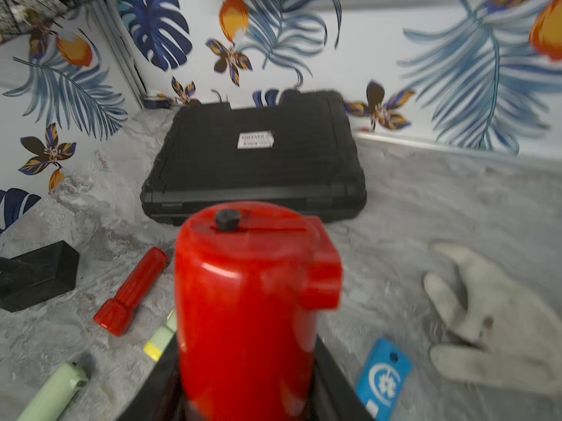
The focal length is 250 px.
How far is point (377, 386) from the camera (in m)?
0.27
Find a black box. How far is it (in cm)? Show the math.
Location: (295, 167)
Edges: (155, 159), (357, 155)
Size in pixels = sqrt((357 - 155)^2 + (159 - 155)^2) = 202 px
Actual size ≈ 35.4 cm
Distance from the camera = focal length * actual size / size in pixels = 250 * 35.4 / 202 = 43.8 cm
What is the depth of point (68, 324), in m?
0.39
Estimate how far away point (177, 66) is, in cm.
73.1
